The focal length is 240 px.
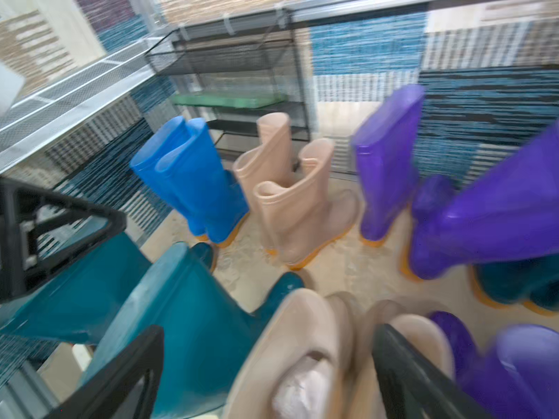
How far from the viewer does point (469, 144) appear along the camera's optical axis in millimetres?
530

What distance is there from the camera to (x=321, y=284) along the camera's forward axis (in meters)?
0.51

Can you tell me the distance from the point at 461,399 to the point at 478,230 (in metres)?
0.34

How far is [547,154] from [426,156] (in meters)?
0.31

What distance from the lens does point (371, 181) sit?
386 mm

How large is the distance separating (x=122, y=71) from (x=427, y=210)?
2.443ft

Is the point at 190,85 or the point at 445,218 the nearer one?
the point at 445,218

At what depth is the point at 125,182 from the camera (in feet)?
2.12

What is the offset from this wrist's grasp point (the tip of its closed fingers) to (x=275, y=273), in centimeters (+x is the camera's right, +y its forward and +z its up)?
(-0.5, 44.6, -8.8)

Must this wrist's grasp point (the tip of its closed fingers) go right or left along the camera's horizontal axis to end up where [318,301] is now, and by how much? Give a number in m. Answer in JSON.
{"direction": "right", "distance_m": 0.040}

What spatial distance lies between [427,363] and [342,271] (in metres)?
0.46

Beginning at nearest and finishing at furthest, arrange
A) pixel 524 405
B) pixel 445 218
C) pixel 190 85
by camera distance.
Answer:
pixel 524 405 → pixel 445 218 → pixel 190 85

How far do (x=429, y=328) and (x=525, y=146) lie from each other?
25.9 centimetres

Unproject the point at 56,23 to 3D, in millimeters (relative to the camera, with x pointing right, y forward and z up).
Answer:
(-460, 461, 358)

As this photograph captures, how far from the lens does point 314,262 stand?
541 millimetres

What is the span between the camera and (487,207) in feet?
1.06

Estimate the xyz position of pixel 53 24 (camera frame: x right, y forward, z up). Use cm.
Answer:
(-46.3, 45.6, 35.3)

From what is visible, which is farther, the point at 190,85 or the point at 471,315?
the point at 190,85

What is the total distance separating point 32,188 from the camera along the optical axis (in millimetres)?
147

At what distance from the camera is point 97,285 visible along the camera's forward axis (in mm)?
297

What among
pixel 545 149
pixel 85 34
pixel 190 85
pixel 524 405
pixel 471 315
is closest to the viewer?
pixel 524 405

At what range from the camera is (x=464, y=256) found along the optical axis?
35.3cm

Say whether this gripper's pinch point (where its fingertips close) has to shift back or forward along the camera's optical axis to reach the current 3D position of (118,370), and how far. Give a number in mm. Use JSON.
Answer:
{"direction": "back", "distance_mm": 27}

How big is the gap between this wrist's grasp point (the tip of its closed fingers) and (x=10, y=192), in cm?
17.9

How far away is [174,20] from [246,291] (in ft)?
2.19

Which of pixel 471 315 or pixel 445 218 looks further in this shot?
pixel 471 315

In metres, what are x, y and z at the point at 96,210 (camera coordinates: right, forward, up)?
(-0.150, 0.186, -0.001)
